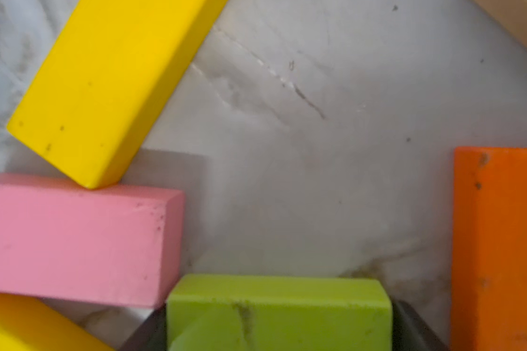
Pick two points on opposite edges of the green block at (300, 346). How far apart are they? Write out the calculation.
Actual size ≈ 5.8 cm
Opposite edges: (168, 342), (391, 350)
Apparent size = √((391 - 168)² + (350 - 342)²) = 223 px
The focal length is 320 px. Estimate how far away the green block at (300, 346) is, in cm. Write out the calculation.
Depth = focal length × actual size / apparent size = 320 × 5.8 / 223 = 8.3 cm
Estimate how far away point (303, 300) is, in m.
0.082
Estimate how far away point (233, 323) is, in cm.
8.2
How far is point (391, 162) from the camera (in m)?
0.097
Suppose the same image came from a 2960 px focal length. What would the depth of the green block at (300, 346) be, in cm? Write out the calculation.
Depth = focal length × actual size / apparent size = 2960 × 5.8 / 223 = 77.0 cm
